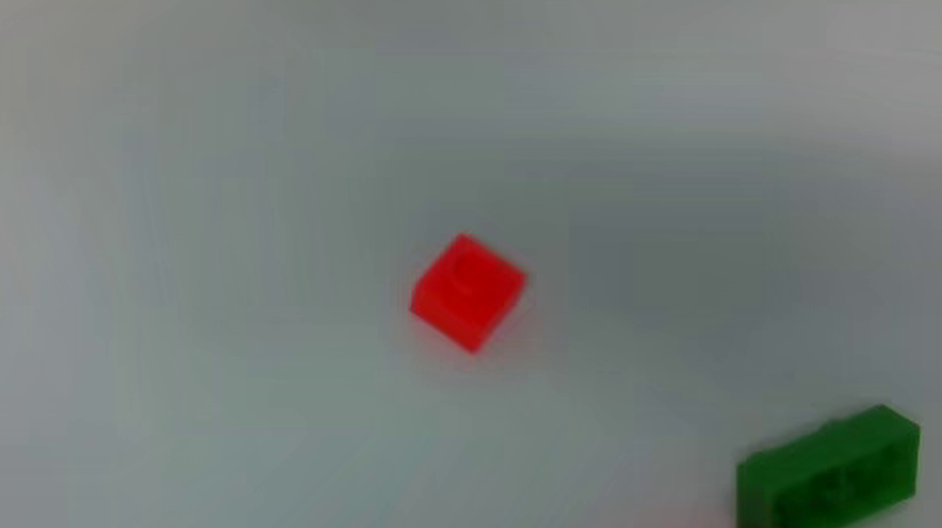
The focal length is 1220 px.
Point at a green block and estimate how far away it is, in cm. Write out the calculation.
Position in the image: (807, 488)
Endpoints: (739, 516), (918, 441)
Span in the image = √((918 - 739)² + (516 - 441)²) = 194 px
Actual span ≈ 3.4 cm
Depth = focal length · actual span / span in the image = 1220 · 3.4 / 194 = 21.4 cm
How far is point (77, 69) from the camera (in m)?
0.25
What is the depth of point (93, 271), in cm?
23.1
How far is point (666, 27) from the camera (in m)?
0.27
